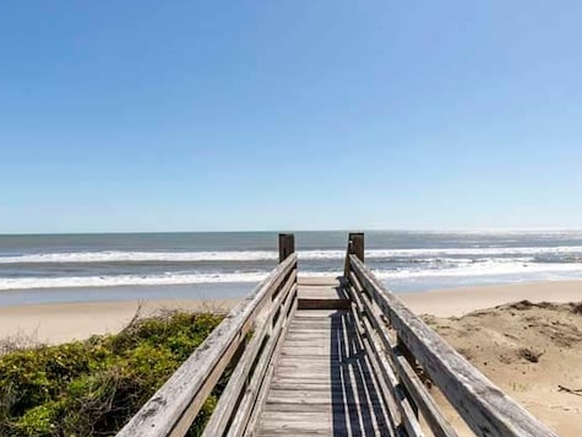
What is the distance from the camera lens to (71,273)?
82.5 feet

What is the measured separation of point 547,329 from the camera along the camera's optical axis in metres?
8.67

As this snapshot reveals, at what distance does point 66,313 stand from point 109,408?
33.4 feet

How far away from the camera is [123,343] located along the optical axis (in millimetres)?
7079

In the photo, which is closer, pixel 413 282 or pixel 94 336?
pixel 94 336

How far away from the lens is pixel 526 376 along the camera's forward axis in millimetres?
7109

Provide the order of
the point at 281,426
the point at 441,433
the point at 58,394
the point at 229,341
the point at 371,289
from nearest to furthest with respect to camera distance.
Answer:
the point at 441,433 < the point at 229,341 < the point at 281,426 < the point at 371,289 < the point at 58,394

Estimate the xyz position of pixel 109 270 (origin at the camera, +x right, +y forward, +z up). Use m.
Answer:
(-10.71, 26.03, -3.13)

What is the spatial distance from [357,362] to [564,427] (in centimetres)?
308

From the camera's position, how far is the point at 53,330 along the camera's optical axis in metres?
12.1

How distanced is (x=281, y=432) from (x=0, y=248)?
55.2 m

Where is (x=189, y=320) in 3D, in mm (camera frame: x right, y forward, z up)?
(-1685, 7233, -1718)

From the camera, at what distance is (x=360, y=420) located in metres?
3.40

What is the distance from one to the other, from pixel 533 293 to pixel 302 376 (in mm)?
15104

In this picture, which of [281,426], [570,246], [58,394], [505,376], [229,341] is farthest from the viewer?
[570,246]

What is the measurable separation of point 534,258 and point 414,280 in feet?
51.0

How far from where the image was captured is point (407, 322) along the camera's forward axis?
8.60 ft

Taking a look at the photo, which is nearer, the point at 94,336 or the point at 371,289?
the point at 371,289

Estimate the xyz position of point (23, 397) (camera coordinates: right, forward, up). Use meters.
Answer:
(-3.33, 5.53, -2.24)

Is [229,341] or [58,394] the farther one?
[58,394]

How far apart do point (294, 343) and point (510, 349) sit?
4.75m

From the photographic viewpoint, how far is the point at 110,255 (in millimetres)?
36682

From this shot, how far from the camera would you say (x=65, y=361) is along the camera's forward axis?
19.7 ft
